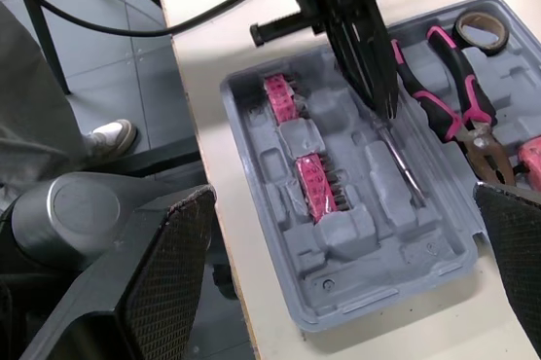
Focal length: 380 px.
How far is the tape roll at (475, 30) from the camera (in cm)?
29.9
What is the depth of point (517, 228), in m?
0.082
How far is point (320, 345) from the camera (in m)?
0.224
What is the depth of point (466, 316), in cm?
22.7
